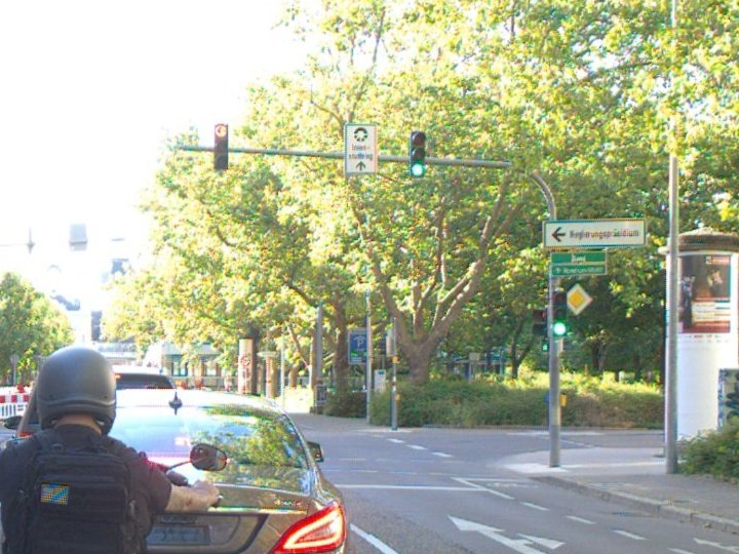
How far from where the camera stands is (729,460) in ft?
83.8

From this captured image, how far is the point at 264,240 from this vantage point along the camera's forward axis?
70697 millimetres

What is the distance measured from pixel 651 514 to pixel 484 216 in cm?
3761

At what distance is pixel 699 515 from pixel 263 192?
5092cm

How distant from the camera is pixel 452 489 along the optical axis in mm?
24329

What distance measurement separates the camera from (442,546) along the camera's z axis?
51.3 ft

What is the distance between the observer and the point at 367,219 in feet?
196

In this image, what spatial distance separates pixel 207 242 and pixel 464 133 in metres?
29.3

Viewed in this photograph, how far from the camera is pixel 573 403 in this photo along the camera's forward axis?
175ft

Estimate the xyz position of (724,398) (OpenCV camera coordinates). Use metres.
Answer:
(5.78, 1.93, 28.20)

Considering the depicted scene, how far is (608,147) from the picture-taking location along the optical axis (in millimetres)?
53072

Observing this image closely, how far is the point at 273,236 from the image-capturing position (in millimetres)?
71221

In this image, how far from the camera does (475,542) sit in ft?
53.1

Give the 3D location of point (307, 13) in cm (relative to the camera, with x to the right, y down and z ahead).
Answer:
(-85, -332, 2223)

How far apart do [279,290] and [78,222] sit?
2248 centimetres

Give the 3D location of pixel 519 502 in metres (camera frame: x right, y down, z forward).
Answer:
(1.98, 2.86, 22.35)
